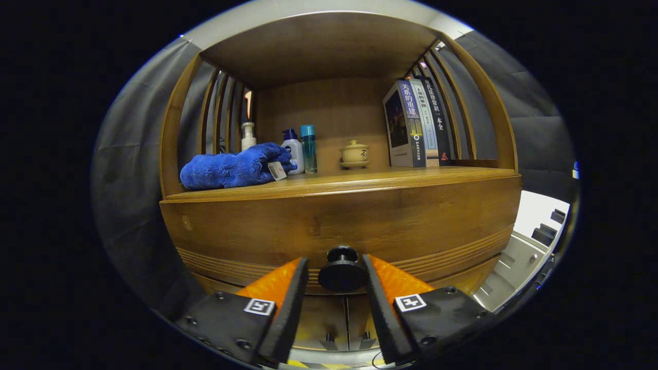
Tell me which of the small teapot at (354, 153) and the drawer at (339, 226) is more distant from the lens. The small teapot lies farther out.
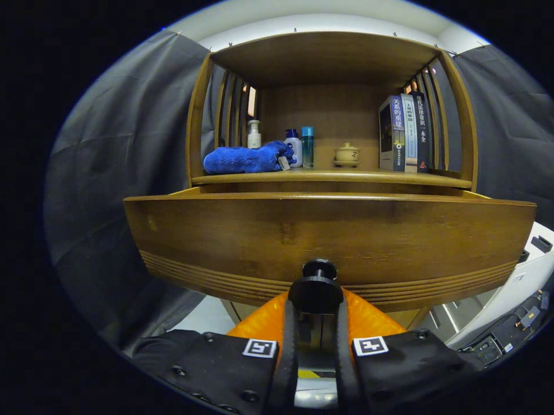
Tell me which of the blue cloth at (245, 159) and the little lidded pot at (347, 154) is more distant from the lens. The little lidded pot lies farther out.
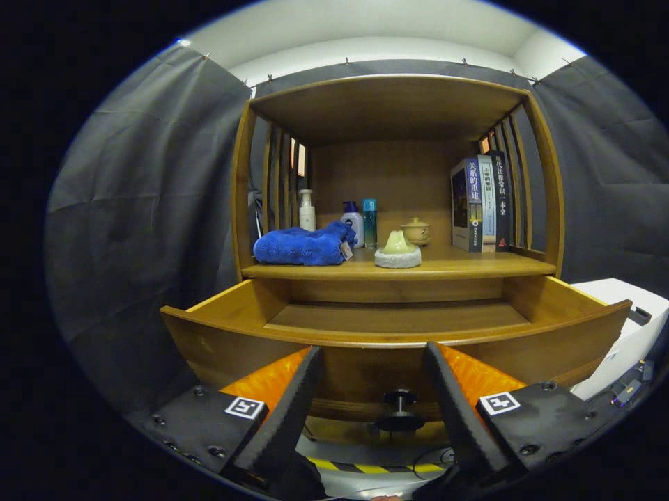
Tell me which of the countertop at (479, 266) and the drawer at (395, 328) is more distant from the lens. The drawer lies farther out.
